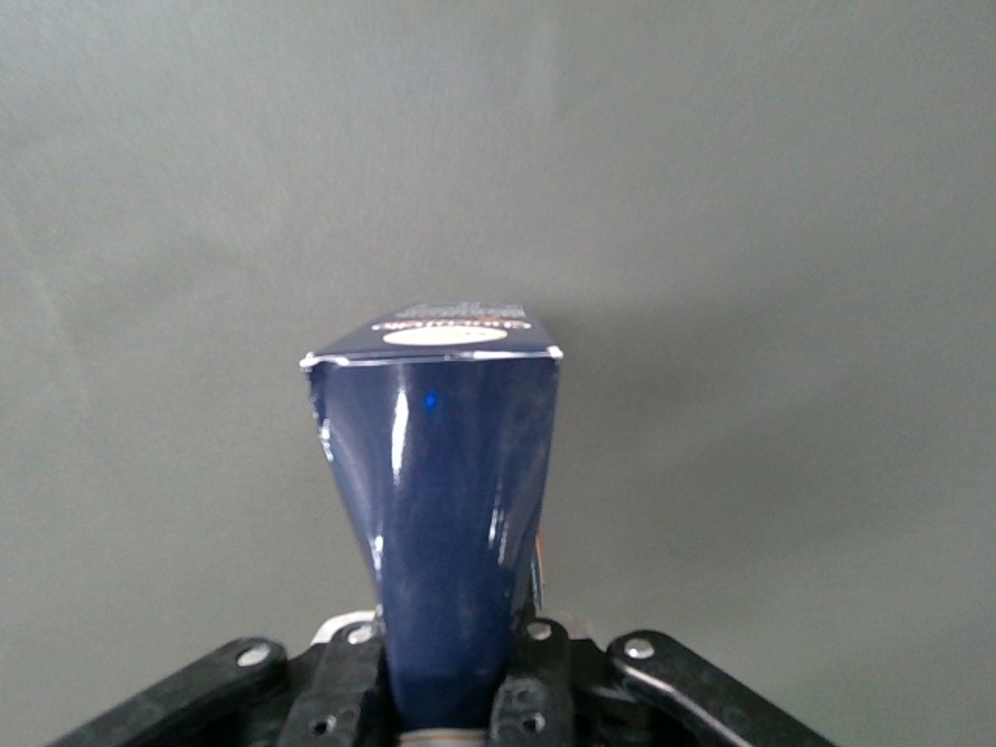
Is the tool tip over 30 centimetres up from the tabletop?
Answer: No
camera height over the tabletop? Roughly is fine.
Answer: Approximately 27 centimetres
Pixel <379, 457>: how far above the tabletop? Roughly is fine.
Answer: Approximately 17 centimetres
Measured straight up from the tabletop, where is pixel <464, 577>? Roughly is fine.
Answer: Approximately 18 centimetres
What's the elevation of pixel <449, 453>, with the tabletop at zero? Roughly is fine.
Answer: Approximately 17 centimetres
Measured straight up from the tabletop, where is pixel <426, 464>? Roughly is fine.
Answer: Approximately 17 centimetres
